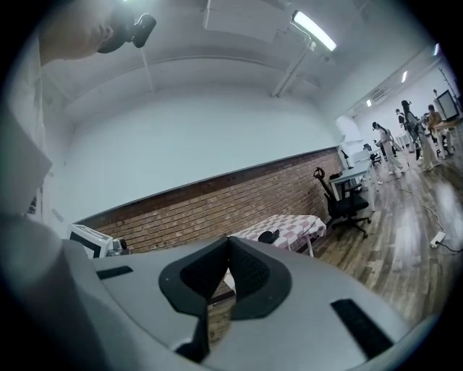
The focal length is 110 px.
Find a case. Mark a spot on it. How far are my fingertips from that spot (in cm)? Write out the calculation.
Where the fingertips would meet: pixel (225, 235), depth ≈ 10.7 cm
Case: pixel (269, 237), depth ≈ 74.9 cm
Forward = object depth − fingertip depth = 74.9 − 10.7 = 64.2 cm
Right of the fingertips ≈ 28.4 cm
Down from the fingertips ≈ 34.2 cm
Total distance = √(forward² + right² + down²) = √(64.2² + 28.4² + 34.2²) = 78.1 cm
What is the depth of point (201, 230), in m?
1.108
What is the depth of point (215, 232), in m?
1.140
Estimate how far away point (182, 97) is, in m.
1.273
